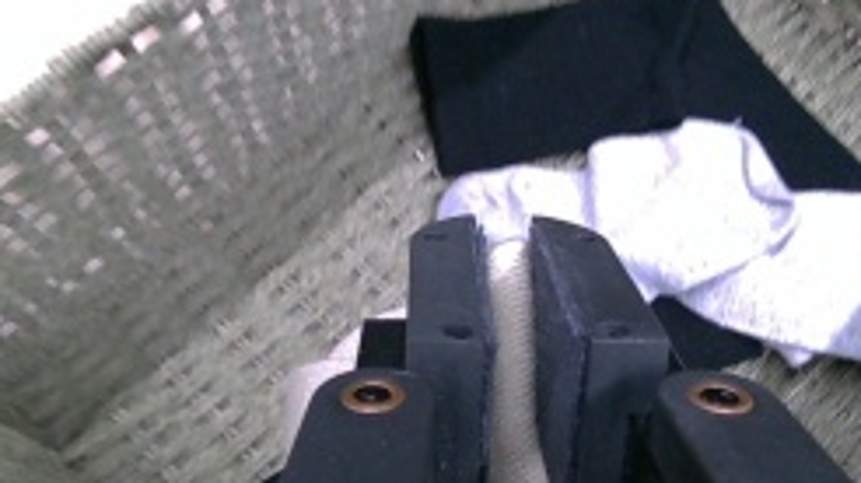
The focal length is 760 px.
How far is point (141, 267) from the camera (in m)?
0.30
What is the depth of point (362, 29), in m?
0.30
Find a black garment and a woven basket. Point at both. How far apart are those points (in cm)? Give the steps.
Black garment: pixel (617, 64), depth ≈ 33.5 cm
Woven basket: pixel (40, 327), depth ≈ 27.8 cm
Offset across the image ≈ 25.1 cm
Depth offset = 33.5 - 27.8 = 5.7 cm
Straight-line distance = sqrt(offset across the image^2 + depth offset^2) = sqrt(25.1^2 + 5.7^2) = 25.7 cm
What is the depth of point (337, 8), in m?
0.28
